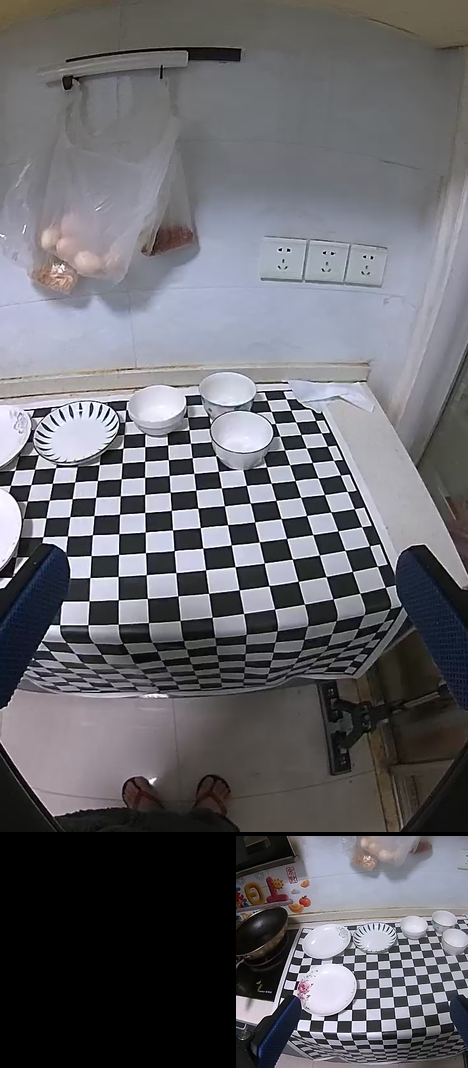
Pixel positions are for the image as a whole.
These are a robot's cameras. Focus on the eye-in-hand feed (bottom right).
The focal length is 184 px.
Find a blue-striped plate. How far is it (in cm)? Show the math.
Pixel: (375, 937)
Edges: (353, 937), (396, 937)
Apparent span = 396 - 353 = 43 px
Physical span: about 15.6 cm
Depth = focal length * physical span / apparent span = 184 * 15.6 / 43 = 66.8 cm
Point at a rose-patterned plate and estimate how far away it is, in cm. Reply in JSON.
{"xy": [328, 988], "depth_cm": 50.4}
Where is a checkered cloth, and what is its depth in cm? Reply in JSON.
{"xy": [403, 978], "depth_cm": 51.7}
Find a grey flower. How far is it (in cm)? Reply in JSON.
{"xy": [343, 932], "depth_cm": 67.6}
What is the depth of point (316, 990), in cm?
49.9
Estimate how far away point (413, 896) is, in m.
0.71
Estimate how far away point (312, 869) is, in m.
0.61
